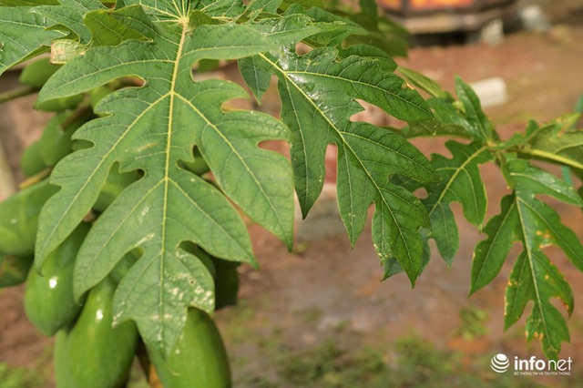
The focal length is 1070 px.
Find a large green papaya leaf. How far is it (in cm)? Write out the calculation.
Location: (356, 143)
Edges: (283, 15), (420, 270)
Size in pixels = sqrt((420 - 283)**2 + (270 - 15)**2) = 289 px
True size ~ 34.2 cm
Distance from the camera = focal length * true size / size in pixels = 1070 * 34.2 / 289 = 126.6 cm
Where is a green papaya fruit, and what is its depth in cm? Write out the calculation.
Location: (55, 286)
Edges: (41, 331), (82, 222)
Size in pixels = sqrt((82 - 41)**2 + (331 - 222)**2) = 116 px
True size ~ 17.1 cm
Distance from the camera = focal length * true size / size in pixels = 1070 * 17.1 / 116 = 157.7 cm
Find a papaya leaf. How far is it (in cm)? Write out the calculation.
Location: (159, 156)
Edges: (154, 347), (178, 3)
Size in pixels = sqrt((178 - 154)**2 + (347 - 3)**2) = 345 px
True size ~ 37.5 cm
Distance from the camera = focal length * true size / size in pixels = 1070 * 37.5 / 345 = 116.3 cm
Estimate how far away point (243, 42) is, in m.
1.184
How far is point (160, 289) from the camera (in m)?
1.118
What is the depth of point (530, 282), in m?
1.449
